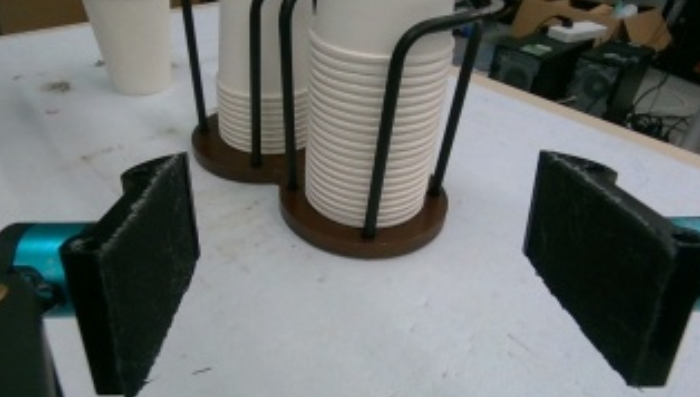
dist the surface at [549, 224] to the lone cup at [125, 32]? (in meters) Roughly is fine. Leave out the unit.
0.40
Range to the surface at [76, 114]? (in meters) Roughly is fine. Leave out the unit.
0.39
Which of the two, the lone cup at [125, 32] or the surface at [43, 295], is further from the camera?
lone cup at [125, 32]
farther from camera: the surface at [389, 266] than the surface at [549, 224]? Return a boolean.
true
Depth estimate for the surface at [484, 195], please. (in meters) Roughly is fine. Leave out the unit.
0.34
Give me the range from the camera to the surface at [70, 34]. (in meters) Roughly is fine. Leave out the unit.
0.56
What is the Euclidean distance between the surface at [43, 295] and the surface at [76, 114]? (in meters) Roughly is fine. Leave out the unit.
0.38
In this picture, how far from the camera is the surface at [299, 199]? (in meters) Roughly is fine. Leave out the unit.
0.30
